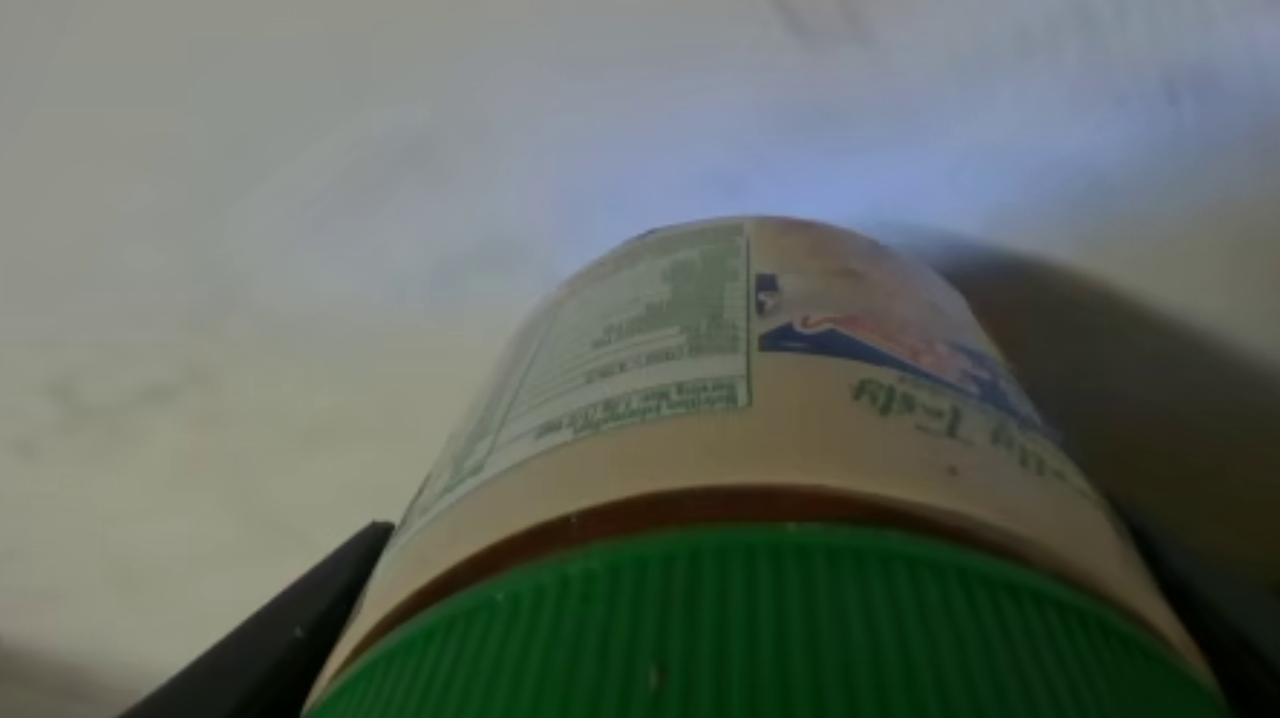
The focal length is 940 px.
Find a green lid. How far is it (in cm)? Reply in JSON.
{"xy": [808, 647], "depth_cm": 5.6}
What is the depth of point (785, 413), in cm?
7.4
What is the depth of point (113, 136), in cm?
16.7
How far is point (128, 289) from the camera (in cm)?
19.5
